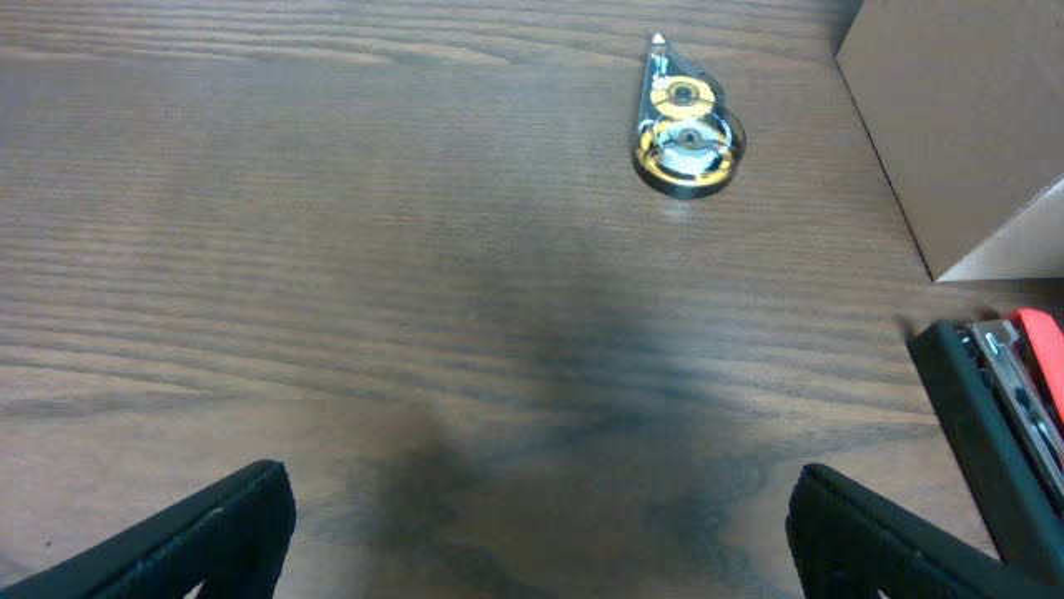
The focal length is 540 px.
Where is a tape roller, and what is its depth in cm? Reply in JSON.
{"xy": [689, 142], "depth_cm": 22.9}
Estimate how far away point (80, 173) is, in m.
0.244
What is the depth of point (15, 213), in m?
0.233
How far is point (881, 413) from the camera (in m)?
0.183
